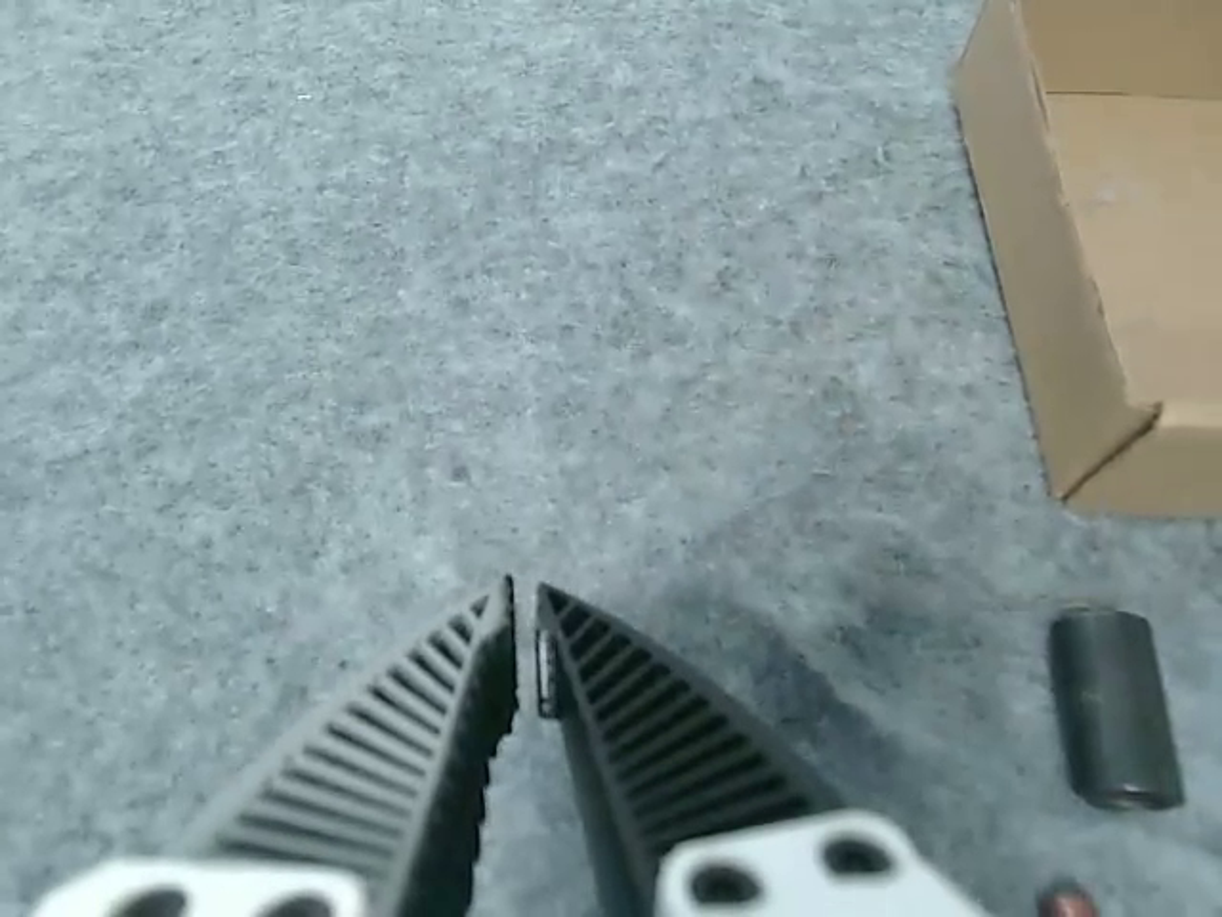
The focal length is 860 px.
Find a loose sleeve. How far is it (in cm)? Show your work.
Position in the image: (1114, 707)
Edge pixels: (1092, 608), (1130, 808)
Size in the image = √((1130 - 1092)² + (808 - 608)²) = 204 px
True size ≈ 3.8 cm
Distance from the camera = focal length × true size / size in the image = 860 × 3.8 / 204 = 16.0 cm
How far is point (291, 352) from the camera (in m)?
0.225
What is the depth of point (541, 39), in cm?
28.9
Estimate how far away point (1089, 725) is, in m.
0.163
